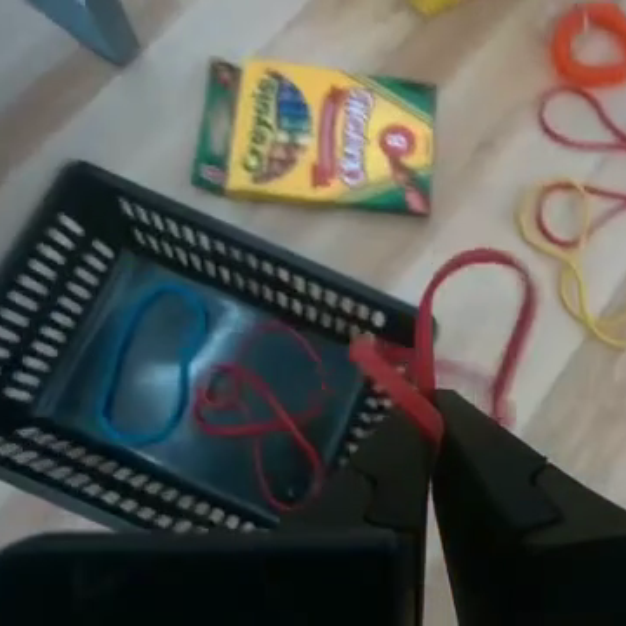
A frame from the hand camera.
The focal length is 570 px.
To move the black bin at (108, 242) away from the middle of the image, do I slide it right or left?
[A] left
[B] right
[A]
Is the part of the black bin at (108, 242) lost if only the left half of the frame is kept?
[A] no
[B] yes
[A]
